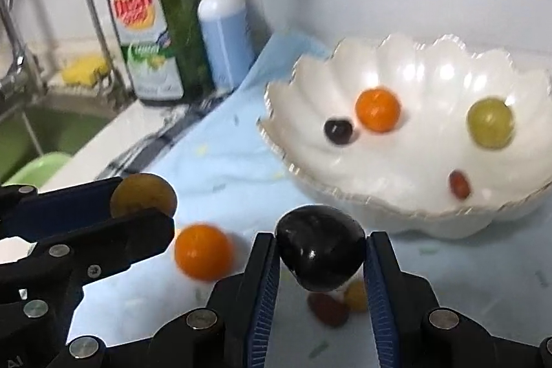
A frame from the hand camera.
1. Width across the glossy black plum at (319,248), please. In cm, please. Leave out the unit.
2.4
